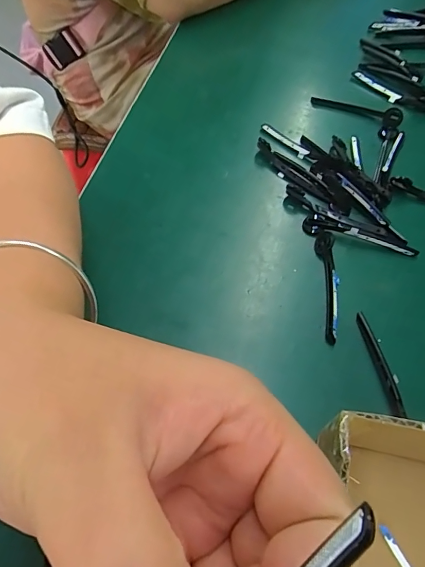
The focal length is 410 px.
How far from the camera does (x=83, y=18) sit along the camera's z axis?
59.8cm

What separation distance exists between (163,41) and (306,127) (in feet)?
1.48

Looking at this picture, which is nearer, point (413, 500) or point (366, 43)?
point (413, 500)

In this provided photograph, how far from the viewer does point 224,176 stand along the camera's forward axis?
31.0 centimetres

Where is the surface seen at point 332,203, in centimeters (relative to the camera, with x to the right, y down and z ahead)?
(8.4, -5.6, 28.8)

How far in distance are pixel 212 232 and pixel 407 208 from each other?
139mm

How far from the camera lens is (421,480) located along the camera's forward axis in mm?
198

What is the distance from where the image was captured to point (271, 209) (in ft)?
0.94

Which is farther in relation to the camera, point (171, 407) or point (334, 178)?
point (334, 178)

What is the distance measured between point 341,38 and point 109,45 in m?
0.39

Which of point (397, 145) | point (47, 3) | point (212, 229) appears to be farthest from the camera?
point (47, 3)

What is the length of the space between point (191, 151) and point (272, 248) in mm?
112

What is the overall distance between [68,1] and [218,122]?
0.40 m

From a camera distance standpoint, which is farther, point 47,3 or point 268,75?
point 47,3

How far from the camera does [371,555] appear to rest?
0.590ft

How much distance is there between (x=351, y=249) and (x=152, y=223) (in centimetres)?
13.7

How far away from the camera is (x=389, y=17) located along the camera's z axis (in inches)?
15.41

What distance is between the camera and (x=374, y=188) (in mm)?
283

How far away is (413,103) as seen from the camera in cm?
33.6

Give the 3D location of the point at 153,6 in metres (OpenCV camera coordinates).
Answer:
(-0.058, -0.271, 0.403)

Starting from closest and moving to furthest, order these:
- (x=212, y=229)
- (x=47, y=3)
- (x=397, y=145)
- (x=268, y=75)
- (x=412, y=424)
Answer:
(x=412, y=424)
(x=212, y=229)
(x=397, y=145)
(x=268, y=75)
(x=47, y=3)

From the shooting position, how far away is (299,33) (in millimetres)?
398

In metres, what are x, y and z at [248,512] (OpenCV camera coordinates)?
(0.010, 0.061, 0.110)
